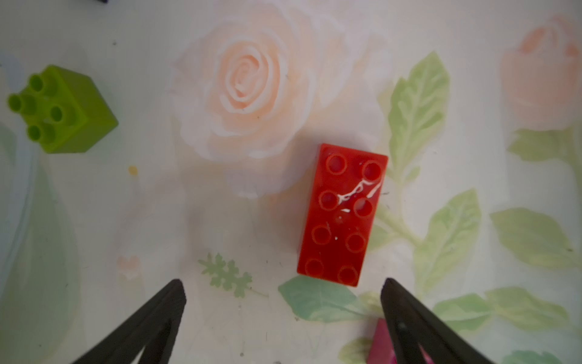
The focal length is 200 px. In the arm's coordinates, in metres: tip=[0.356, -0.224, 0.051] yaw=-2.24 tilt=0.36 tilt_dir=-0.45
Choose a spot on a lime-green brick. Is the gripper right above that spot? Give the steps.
Lime-green brick: pixel (65, 112)
Going straight down, the gripper lands at: (289, 255)
Offset right in the picture ≈ -0.118 m
Offset up in the picture ≈ 0.080 m
Picture right, in the arm's axes = (cos(yaw), sin(yaw)) = (cos(-2.24), sin(-2.24)) = (-0.620, -0.784)
Picture up, in the arm's axes = (-sin(yaw), cos(yaw)) = (0.784, -0.620)
Move = offset right × picture right + offset up × picture up = -0.118 × (-0.620, -0.784) + 0.080 × (0.784, -0.620) = (0.136, 0.043) m
Target = tip + move = (0.356, -0.224) + (0.136, 0.043) = (0.492, -0.181) m
Length of the move = √(0.136² + 0.043²) = 0.143 m
Lined up (within 0.02 m)? 0.143 ≥ 0.02, so no
